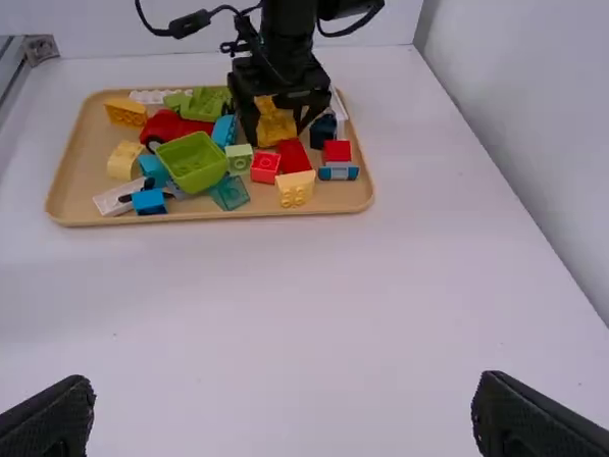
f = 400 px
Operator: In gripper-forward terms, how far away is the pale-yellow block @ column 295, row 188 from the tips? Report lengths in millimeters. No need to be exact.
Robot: 365
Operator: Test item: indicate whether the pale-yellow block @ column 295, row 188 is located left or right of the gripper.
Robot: right
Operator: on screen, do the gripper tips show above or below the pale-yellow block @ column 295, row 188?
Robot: Below
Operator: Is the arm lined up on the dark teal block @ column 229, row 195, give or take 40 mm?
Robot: No
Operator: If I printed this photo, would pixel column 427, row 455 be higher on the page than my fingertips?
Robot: No
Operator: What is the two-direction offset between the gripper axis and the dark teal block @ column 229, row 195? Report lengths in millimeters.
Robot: 66 left / 73 down
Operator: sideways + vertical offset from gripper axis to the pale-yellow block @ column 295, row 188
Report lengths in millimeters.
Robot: 10 right / 62 down
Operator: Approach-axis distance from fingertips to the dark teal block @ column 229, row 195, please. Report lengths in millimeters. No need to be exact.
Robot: 374
